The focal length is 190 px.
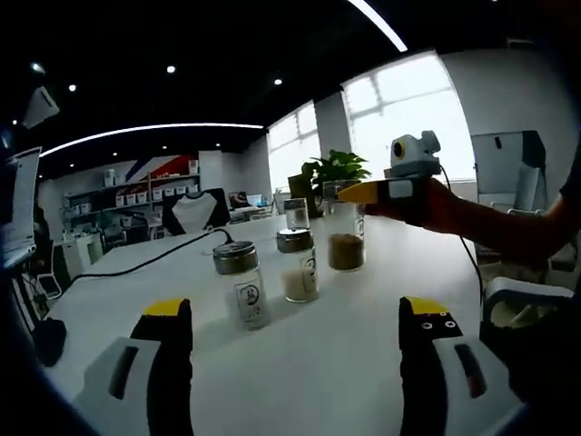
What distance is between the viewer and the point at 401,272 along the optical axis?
0.248 metres

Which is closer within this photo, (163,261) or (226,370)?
(226,370)

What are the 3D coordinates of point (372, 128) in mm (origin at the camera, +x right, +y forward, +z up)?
(1068, 2328, 1245)

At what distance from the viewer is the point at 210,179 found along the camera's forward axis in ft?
15.568

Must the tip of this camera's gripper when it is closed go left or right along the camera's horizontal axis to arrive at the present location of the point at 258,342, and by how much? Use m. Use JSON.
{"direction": "left", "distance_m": 0.033}

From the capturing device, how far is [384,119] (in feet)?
7.052

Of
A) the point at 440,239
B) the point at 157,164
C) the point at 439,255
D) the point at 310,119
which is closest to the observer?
the point at 439,255

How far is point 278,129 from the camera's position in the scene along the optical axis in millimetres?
3975

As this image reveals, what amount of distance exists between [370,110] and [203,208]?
249.1cm

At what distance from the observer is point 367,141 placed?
2.441m

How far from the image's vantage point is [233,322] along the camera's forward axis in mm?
171

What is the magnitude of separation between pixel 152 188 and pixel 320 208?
15.430 ft

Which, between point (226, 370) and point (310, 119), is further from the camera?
point (310, 119)

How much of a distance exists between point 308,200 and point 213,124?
3.264 m

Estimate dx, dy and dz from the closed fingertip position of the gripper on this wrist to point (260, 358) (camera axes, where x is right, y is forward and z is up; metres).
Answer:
(-0.027, 0.002, -0.068)

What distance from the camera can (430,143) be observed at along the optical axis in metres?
0.209

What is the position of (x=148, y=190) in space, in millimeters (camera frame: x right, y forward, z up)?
(-3644, 3619, 660)

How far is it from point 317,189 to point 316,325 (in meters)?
0.882

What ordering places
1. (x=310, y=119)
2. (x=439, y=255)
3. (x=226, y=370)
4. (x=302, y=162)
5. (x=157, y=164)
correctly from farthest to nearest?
(x=157, y=164)
(x=302, y=162)
(x=310, y=119)
(x=439, y=255)
(x=226, y=370)

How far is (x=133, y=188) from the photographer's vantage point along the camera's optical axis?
136.66 inches

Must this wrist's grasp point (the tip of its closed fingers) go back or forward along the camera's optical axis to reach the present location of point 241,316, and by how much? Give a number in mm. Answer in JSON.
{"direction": "forward", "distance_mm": 38}

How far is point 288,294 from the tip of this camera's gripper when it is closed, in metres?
0.108

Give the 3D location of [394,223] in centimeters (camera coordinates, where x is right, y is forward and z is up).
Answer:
(34.1, 60.5, -2.3)

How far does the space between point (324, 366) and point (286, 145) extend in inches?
160.39

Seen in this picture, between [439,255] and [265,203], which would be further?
[265,203]

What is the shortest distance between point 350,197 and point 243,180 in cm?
553.0

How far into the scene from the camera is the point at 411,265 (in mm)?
263
